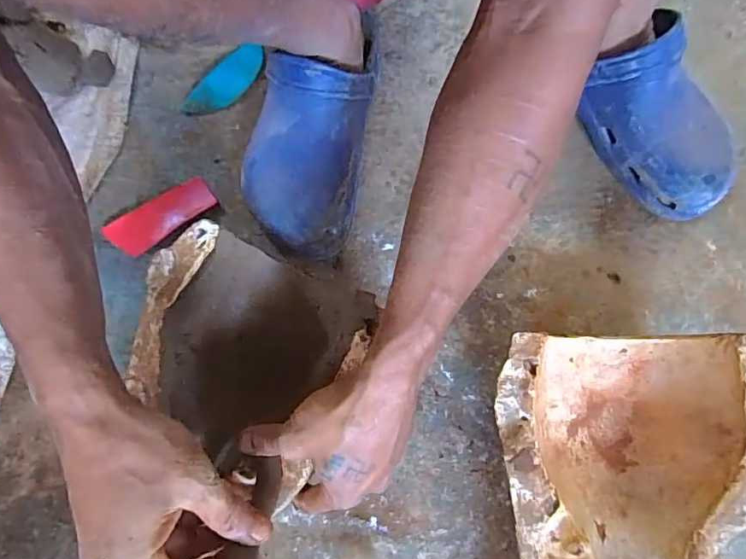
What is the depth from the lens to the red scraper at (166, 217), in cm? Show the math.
Edges: (112, 245), (211, 190)
Actual size across the line of sight ~ 11.5 cm
Apparent size = sqrt((211 - 112)**2 + (245 - 190)**2) = 113 px
Focal length ~ 490 px
Distance from the camera = focal length * actual size / apparent size = 490 * 11.5 / 113 = 49.9 cm
